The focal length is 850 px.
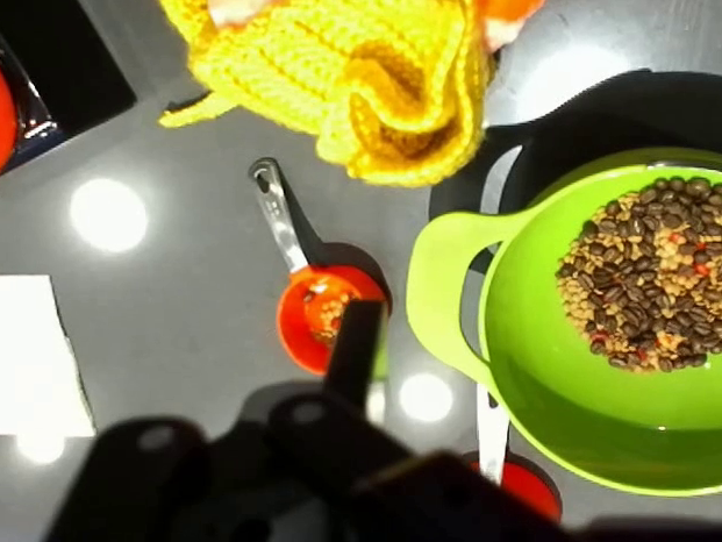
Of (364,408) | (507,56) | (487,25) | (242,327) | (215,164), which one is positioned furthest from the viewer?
(242,327)

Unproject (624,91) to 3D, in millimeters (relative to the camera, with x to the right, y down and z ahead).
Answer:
(142, -97, 443)

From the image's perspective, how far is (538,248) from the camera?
461 mm

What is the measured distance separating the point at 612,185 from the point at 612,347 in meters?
0.101

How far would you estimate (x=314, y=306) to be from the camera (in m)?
0.538

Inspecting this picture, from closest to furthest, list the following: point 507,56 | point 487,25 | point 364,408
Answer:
point 364,408, point 487,25, point 507,56

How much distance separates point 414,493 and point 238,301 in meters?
0.487

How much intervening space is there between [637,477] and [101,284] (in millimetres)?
366

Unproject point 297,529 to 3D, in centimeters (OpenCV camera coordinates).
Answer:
(-0.8, 3.5, 11.7)

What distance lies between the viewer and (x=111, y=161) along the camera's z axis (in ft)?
1.808

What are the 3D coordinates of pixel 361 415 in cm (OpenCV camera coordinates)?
(0.0, 2.0, 11.7)

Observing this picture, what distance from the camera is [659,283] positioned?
46.4 centimetres

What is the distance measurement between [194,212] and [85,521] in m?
0.463

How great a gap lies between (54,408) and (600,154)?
1.427ft

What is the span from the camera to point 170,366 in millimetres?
610

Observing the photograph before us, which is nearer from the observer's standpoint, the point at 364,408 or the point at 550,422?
the point at 364,408

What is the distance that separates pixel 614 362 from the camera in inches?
19.25

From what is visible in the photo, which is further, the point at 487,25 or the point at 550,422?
the point at 550,422

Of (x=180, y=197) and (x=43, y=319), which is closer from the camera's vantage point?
(x=180, y=197)

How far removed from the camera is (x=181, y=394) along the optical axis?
0.618m

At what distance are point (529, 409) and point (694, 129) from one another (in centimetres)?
17.6

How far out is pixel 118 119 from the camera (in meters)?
0.536

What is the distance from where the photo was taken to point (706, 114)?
1.430 feet
